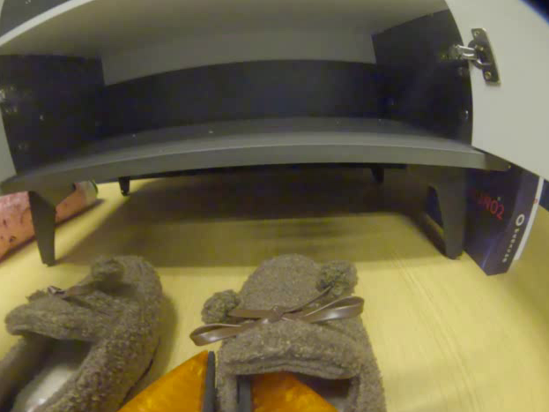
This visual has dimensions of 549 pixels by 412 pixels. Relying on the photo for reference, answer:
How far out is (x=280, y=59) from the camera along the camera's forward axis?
0.400 meters

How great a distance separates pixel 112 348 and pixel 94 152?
0.235m

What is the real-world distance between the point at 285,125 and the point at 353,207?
0.507 ft

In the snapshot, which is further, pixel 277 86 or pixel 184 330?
pixel 277 86

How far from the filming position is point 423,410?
111mm

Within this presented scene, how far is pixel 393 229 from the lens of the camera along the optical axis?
318mm

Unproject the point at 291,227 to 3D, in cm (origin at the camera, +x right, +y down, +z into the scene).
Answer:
(2.0, 2.7, 32.4)

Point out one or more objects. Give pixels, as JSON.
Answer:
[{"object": "yellow floor", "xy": [478, 373]}]

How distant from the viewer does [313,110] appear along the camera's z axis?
16.92 inches

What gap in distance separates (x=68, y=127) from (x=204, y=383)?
0.389 meters

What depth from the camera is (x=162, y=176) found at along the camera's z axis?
53.0 cm

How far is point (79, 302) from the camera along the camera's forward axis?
0.114m

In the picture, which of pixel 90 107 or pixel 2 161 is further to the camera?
pixel 90 107

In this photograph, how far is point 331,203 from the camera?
0.388m

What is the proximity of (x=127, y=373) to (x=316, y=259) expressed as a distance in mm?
199

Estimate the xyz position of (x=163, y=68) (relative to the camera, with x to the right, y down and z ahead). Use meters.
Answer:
(-0.168, -0.267, 0.391)

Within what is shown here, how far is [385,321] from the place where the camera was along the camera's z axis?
0.615 feet

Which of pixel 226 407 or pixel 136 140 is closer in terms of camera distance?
pixel 226 407
